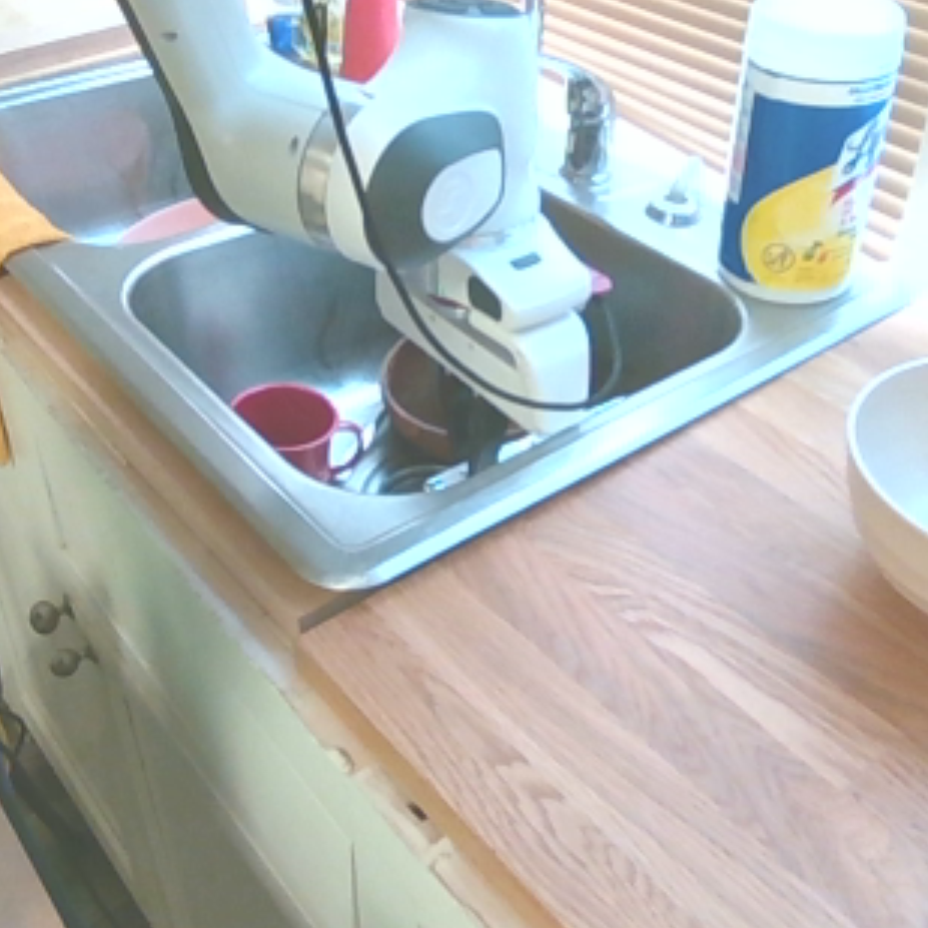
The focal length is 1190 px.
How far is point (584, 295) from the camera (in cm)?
72.1
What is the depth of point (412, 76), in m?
0.634
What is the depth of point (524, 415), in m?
0.751
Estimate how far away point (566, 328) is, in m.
0.722
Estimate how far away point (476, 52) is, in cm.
64.7
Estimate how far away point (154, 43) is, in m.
0.609
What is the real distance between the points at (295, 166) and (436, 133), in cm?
7.8
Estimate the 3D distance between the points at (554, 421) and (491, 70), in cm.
21.6
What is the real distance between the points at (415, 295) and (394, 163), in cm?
21.7
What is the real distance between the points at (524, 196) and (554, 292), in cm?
6.3
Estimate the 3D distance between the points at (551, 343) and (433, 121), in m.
0.162
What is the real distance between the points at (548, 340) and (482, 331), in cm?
6.2
